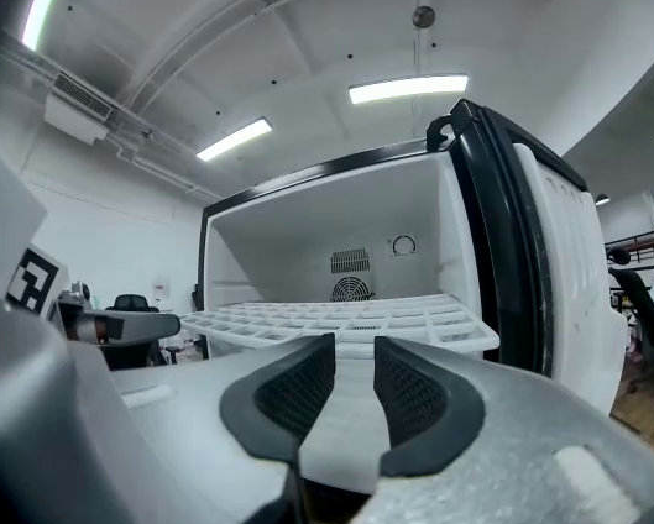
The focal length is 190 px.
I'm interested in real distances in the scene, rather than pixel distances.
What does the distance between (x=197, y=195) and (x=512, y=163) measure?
12.854 ft

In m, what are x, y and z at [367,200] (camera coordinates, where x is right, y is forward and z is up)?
(0.052, 0.230, 0.080)

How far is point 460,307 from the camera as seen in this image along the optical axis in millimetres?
143

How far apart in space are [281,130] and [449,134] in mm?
2765

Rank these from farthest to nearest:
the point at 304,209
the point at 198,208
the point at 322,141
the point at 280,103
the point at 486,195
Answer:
the point at 198,208
the point at 322,141
the point at 280,103
the point at 304,209
the point at 486,195

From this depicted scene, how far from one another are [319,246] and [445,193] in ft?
0.971

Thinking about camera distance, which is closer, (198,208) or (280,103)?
(280,103)

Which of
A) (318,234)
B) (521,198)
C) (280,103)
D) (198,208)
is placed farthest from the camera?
(198,208)

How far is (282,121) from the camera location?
2.064 meters

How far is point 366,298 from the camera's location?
1.187 feet

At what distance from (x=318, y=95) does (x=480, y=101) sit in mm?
2046

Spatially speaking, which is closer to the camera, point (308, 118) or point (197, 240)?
point (308, 118)

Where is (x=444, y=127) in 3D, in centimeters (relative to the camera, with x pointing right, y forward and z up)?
(11.1, 13.2, 13.1)

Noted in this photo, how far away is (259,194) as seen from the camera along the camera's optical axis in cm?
23.9

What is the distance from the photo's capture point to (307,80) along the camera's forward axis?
4.946ft

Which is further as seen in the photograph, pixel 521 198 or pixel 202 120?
pixel 202 120

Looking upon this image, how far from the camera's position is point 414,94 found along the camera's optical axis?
1.072 m

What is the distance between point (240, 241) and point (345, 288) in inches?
8.82

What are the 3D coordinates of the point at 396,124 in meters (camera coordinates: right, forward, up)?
(0.899, 2.027, 1.879)

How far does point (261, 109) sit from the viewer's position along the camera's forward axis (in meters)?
1.843

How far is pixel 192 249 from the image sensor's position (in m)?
3.047

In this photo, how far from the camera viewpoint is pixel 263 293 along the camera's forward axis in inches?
15.45

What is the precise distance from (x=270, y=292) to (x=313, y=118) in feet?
8.213
